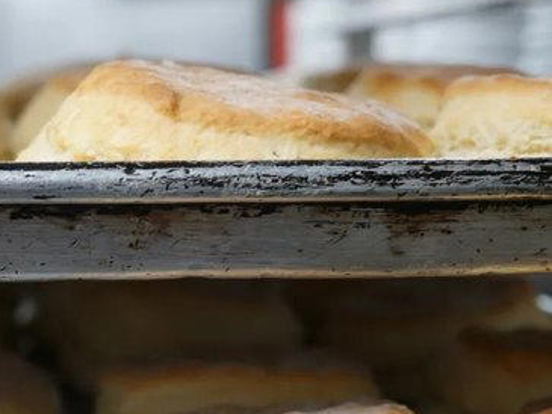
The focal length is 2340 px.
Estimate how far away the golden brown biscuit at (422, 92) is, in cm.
53.7
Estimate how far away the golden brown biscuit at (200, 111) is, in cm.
46.2
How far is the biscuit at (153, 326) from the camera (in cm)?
57.6
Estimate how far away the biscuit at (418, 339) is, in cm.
57.0
